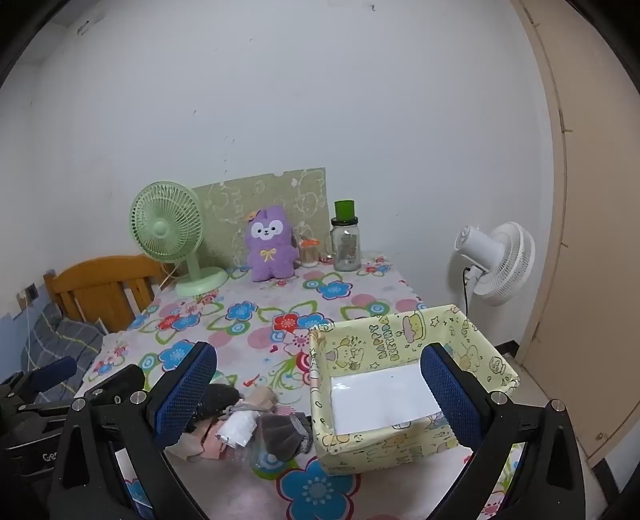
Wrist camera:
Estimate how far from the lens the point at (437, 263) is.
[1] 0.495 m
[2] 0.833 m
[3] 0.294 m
2
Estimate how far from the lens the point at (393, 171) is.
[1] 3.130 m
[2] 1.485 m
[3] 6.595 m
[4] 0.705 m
4
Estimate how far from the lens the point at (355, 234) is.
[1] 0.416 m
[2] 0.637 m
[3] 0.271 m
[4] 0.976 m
2
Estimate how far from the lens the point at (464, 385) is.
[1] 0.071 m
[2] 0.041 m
1
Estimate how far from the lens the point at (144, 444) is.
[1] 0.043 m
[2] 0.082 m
1
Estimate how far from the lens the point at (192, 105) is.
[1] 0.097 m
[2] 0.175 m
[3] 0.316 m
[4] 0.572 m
4
